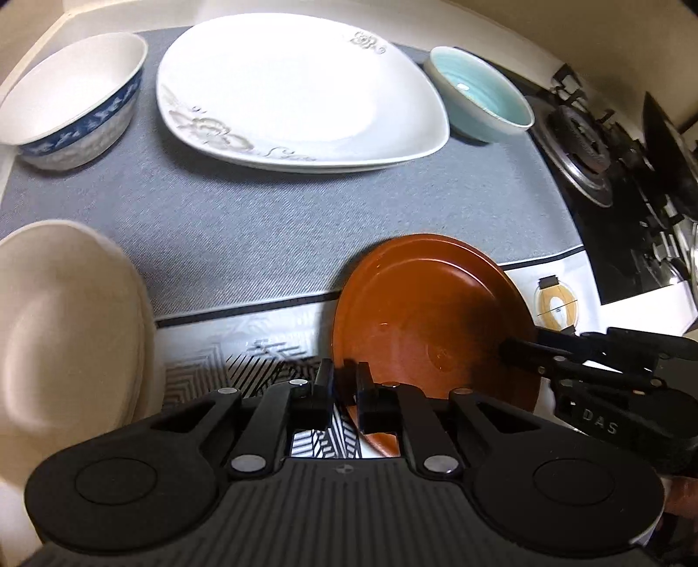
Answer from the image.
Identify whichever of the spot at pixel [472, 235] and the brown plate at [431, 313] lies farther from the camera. I think the spot at pixel [472, 235].
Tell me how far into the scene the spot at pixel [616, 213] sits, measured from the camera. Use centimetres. Its depth is about 35.4 cm.
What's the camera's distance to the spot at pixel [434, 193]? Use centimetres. 21.8 cm from the camera.
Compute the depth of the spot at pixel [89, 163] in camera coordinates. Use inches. Somewhere near 5.7 in.
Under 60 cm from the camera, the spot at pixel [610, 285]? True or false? true
